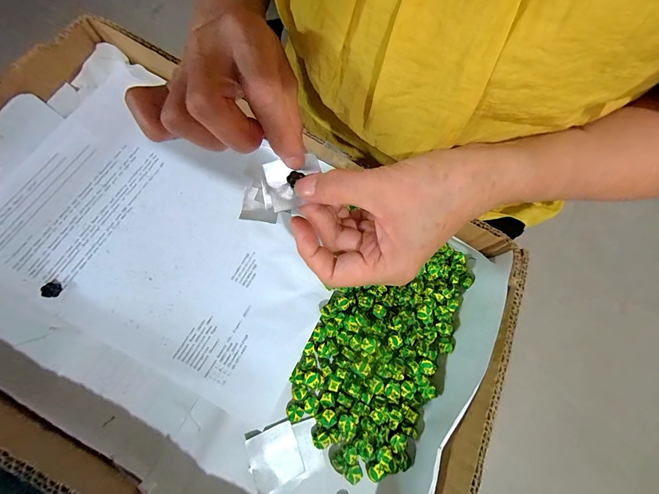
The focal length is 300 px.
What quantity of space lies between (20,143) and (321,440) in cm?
35.0

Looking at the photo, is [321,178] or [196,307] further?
[196,307]

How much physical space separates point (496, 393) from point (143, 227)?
0.30 metres

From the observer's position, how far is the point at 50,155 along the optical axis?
0.27 metres

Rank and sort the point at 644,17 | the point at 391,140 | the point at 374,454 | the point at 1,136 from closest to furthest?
1. the point at 644,17
2. the point at 391,140
3. the point at 374,454
4. the point at 1,136

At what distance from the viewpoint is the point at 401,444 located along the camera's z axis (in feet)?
0.72

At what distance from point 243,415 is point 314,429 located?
0.176 ft

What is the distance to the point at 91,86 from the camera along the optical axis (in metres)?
0.29

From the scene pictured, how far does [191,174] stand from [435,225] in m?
0.23

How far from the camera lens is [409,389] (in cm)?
22.6

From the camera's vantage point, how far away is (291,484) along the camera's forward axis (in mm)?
213

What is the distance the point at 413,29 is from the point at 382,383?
0.23m

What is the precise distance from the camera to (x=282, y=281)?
0.861 ft

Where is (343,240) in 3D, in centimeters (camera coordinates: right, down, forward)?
(0.9, -0.4, 19.0)

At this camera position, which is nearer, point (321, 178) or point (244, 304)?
point (321, 178)

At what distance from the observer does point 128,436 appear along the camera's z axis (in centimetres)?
21.7

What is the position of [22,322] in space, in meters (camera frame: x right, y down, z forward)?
(-0.235, 0.058, 0.230)

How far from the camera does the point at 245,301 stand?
0.25 m

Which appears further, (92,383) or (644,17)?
(92,383)

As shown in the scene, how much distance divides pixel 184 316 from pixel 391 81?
22.9cm

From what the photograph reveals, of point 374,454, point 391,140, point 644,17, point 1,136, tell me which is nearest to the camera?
point 644,17

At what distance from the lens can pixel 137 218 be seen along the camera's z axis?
0.860 ft

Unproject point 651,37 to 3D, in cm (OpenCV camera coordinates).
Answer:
(12.9, -8.4, 11.7)
